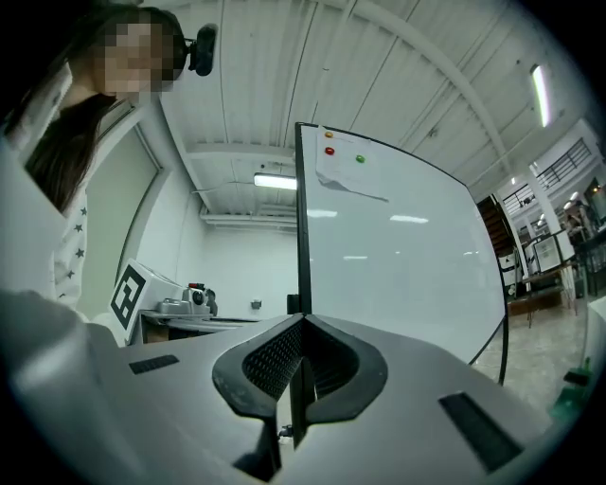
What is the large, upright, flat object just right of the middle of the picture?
It is a whiteboard with a dark frame.
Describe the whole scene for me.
This is a wide, fisheye view of an indoor workspace with white walls and a high, ribbed ceiling with bright lights. A gripper's dark jaws are at the bottom, a large upright board stands behind them, and a person with long dark hair is at the left. Tables and equipment can be seen further back on the right.
Give me the depth of the spot at pixel (230, 237). Report lengths in meters.
about 2.79 meters
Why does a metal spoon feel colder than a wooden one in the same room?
Metal conducts heat away from your hand faster than wood does, so it feels colder even at the same temperature.
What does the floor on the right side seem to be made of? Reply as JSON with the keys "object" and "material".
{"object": "floor", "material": "concrete or similar hard, smooth material"}
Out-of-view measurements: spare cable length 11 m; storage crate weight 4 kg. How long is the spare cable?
11 m
